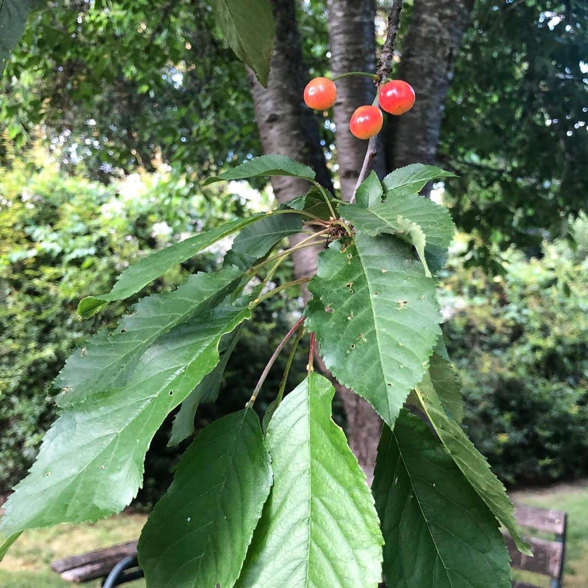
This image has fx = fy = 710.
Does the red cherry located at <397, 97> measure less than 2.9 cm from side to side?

Yes

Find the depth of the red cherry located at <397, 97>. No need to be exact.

About 34 cm

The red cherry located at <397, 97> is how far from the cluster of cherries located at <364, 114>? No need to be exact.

About 2 cm

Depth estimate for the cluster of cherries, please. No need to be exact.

About 34 cm

